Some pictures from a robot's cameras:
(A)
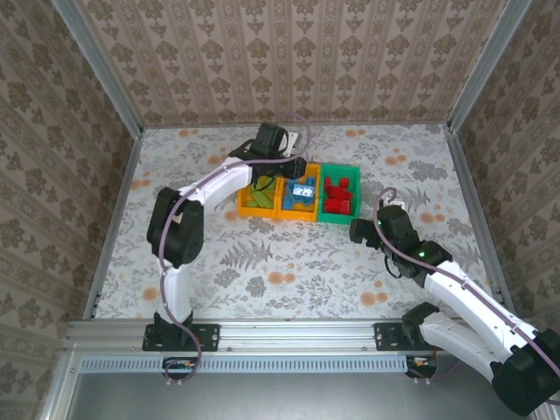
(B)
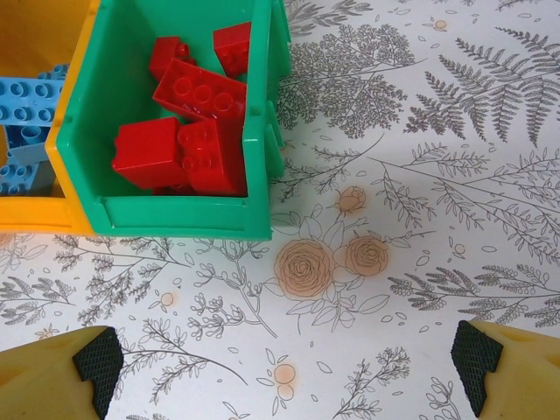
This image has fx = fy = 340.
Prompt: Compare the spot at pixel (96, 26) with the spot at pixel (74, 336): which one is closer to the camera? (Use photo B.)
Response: the spot at pixel (74, 336)

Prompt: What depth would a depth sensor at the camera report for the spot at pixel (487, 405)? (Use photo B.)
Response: ~8.1cm

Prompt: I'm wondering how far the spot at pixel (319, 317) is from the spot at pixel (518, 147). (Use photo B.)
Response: ~17.2cm

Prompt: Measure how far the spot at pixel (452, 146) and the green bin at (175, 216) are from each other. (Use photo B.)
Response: ~18.9cm

